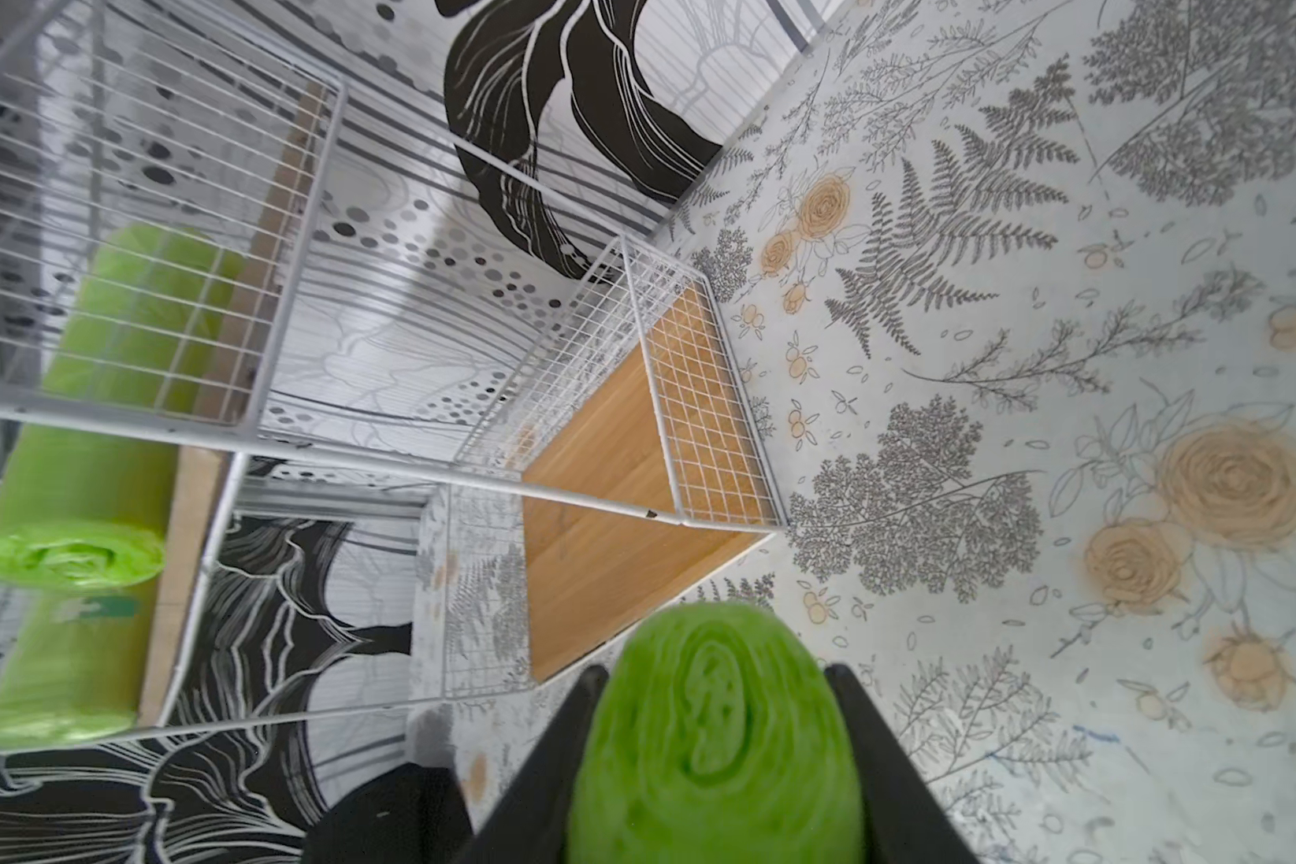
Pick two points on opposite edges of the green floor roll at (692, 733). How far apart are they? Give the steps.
Actual span ≈ 3.7 cm
Edge pixels: (589, 733), (847, 733)
Span in pixels = 847 − 589 = 258 px
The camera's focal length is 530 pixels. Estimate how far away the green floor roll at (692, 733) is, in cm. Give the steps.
Depth = focal length × actual span / span in pixels = 530 × 3.7 / 258 = 7.6 cm
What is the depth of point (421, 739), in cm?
62.1
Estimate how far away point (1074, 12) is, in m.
0.247
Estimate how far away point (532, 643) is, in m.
0.462
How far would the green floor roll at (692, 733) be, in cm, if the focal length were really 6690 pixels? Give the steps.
Depth = focal length × actual span / span in pixels = 6690 × 3.7 / 258 = 95.9 cm
